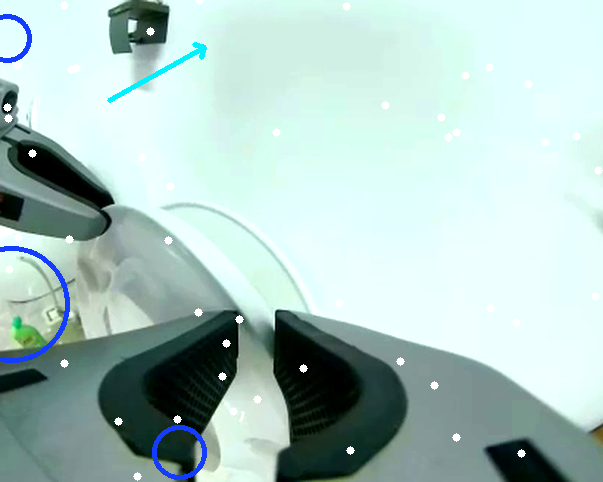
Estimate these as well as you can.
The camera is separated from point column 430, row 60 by 250 millimeters.
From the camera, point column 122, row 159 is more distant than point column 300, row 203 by 192 millimeters.
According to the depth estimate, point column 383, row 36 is 252 millimeters from the camera.
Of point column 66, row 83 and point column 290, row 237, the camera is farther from point column 66, row 83.
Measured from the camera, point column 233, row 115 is 409 millimeters away.
